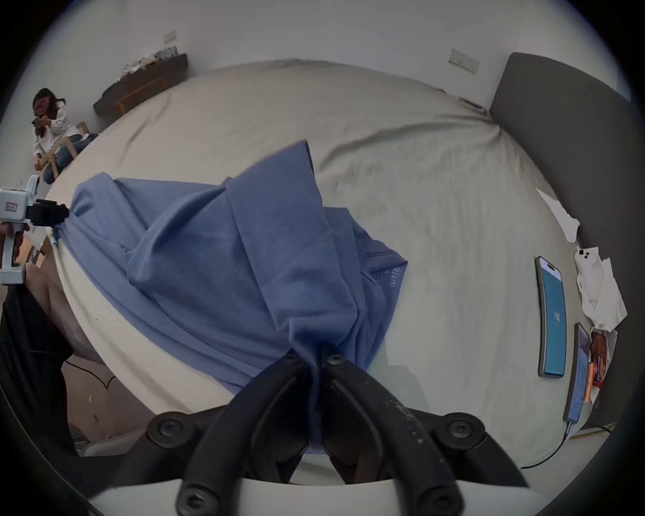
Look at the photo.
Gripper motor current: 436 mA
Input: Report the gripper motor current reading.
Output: The gripper motor current is 436 mA.
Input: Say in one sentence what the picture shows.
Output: The picture shows a black gripper holding a piece of blue fabric spread over a bed with a light-coloured sheet.
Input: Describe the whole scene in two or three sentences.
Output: A crumpled blue cloth item lies on a bed with a pale sheet, held at the near edge by a black gripper and at the left by another black-tipped device. Phones and some white papers or tissues lie on the right near a dark grey headboard. In the background at the upper left, a person with dark hair sits near a dark piece of furniture against a pale wall.
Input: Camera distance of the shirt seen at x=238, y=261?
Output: about 14.0 centimetres
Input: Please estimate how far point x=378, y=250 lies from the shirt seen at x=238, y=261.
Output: about 11.3 centimetres
